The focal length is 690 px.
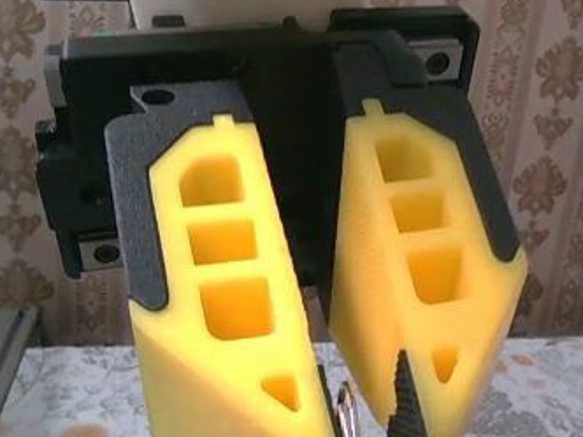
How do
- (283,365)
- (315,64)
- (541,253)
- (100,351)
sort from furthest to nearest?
(541,253) > (100,351) > (315,64) > (283,365)

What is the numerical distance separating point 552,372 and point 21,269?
1.813 feet

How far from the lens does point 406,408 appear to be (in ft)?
0.339

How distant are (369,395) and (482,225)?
0.038m

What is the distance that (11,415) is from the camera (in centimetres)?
56.6

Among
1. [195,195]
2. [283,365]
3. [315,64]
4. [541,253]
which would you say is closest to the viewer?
[283,365]

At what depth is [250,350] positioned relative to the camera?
0.335ft

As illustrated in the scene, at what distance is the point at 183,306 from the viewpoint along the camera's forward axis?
0.105 metres

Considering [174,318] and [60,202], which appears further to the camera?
[60,202]

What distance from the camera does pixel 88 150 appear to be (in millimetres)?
148

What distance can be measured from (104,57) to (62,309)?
65.1cm

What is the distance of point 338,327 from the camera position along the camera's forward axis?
0.149m

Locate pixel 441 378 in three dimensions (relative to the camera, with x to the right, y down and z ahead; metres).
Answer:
(0.024, 0.025, 0.105)

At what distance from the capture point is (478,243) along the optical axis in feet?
0.385

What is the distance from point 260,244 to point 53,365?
58.2 cm

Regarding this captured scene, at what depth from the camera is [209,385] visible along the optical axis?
99mm

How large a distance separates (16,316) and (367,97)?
66.3 centimetres

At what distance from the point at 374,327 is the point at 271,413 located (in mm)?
30

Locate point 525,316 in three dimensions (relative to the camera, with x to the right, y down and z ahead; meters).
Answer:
(0.294, 0.124, 0.838)

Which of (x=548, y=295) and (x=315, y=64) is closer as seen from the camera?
(x=315, y=64)

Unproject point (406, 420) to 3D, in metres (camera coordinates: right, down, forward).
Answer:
(0.017, 0.031, 0.102)

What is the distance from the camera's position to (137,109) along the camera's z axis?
0.136 meters
